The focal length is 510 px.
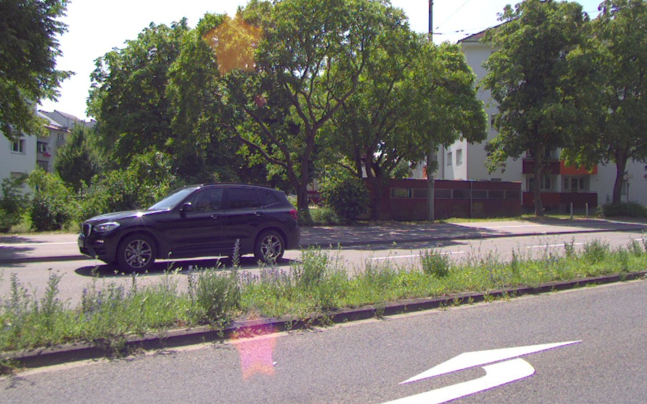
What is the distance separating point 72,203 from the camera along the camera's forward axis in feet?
55.9

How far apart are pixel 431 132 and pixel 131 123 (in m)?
17.2

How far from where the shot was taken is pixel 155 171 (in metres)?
18.6

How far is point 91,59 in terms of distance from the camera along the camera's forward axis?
1199 inches

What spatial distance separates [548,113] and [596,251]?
22.3 m

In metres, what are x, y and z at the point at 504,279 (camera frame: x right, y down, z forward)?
(2.62, 1.08, 7.95)

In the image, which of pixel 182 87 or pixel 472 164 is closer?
pixel 182 87

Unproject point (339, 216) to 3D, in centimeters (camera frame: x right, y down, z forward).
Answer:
(64, 58, 2223)

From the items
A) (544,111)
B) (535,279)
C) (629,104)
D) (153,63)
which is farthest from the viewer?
(629,104)

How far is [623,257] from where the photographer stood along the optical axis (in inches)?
410

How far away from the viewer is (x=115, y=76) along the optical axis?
1195 inches

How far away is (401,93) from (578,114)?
13.3 metres

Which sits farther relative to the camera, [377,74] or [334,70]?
[334,70]

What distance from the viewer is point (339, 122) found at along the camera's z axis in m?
22.0

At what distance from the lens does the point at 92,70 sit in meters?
30.2

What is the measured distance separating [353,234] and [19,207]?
37.2ft

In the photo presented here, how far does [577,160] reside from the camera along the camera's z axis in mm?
38529

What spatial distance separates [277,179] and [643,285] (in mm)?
27164

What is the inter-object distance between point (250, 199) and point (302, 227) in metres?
1.30

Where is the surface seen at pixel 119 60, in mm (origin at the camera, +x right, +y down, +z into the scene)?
(-12405, -8259, 29896)

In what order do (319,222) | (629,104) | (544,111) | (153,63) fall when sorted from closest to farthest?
(319,222), (544,111), (153,63), (629,104)

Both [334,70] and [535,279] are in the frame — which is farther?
[334,70]

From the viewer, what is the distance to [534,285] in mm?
7940
